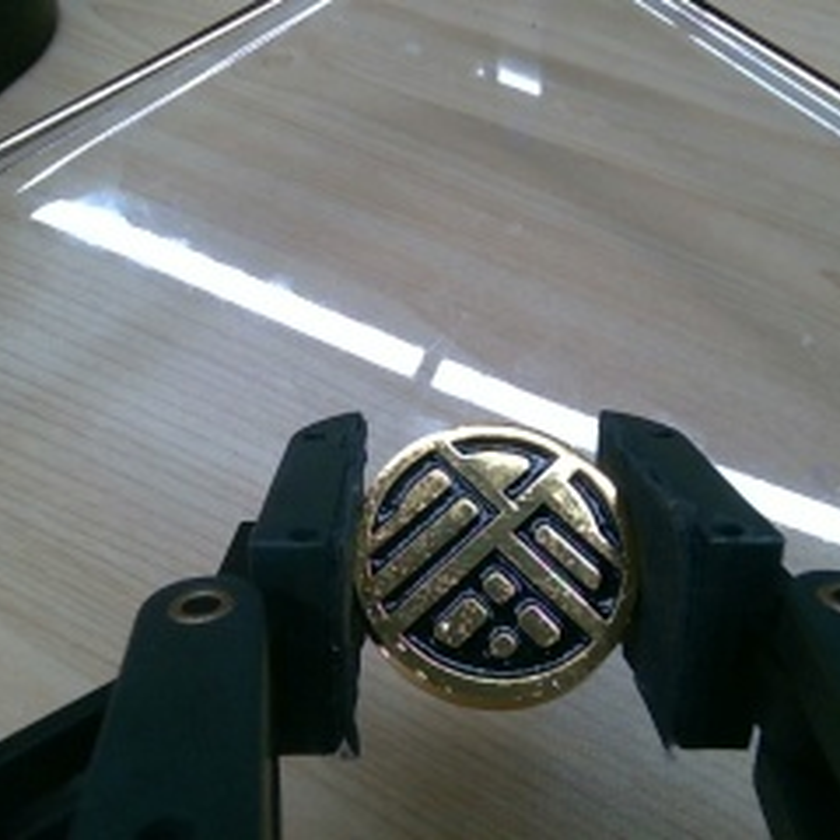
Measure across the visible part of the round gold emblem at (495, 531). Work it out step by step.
Actual span ≈ 2.7 cm
Opposite edges: (495, 428), (495, 705)
Span in pixels = 705 - 428 = 277 px
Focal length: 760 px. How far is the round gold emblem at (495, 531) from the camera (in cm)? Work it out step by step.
Distance = focal length * actual span / span in pixels = 760 * 2.7 / 277 = 7.4 cm
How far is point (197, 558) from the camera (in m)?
0.14
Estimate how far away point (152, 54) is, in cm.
21.5
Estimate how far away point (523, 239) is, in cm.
18.5
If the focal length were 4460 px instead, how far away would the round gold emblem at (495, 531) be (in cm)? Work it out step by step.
Distance = focal length * actual span / span in pixels = 4460 * 2.7 / 277 = 43.5 cm
